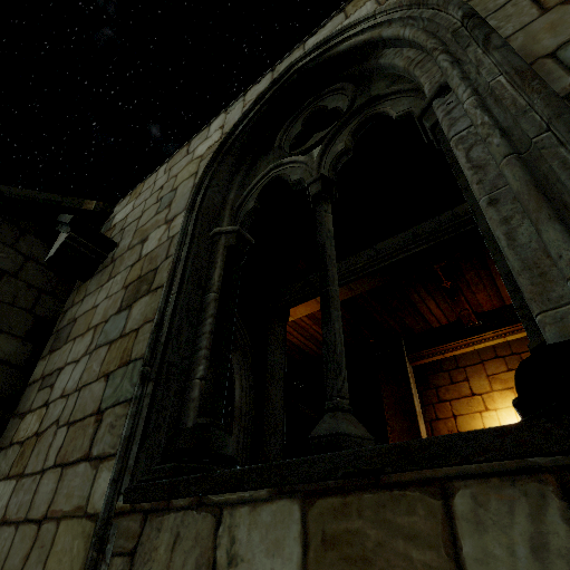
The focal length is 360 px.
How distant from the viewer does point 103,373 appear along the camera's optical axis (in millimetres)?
3008

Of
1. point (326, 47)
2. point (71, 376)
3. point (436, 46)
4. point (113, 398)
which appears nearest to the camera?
point (436, 46)

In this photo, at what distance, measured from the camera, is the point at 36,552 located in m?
2.25

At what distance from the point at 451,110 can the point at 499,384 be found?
6.96m

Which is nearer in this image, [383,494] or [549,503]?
[549,503]

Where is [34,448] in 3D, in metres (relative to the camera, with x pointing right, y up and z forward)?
(-2.26, -1.48, 3.09)

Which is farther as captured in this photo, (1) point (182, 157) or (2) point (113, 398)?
(1) point (182, 157)

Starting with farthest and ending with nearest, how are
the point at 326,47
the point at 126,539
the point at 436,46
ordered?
the point at 326,47, the point at 436,46, the point at 126,539

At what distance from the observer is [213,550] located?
145 centimetres

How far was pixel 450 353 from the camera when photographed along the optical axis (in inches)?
325

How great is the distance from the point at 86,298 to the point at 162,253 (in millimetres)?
1596

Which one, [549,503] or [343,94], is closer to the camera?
[549,503]

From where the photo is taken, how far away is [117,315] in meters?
3.51

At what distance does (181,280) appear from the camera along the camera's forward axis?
9.97 feet

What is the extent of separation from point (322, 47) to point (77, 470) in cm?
437

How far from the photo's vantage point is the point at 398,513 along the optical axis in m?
1.12

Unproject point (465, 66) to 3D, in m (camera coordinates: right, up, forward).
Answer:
(1.07, 1.29, 2.21)

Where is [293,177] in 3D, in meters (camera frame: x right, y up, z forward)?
(0.08, 0.98, 3.35)

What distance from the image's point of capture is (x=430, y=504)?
1.08 m

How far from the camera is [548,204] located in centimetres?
140

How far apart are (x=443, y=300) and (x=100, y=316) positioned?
6.78 meters

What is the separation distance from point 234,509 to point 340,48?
12.7ft

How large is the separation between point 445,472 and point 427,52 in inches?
114
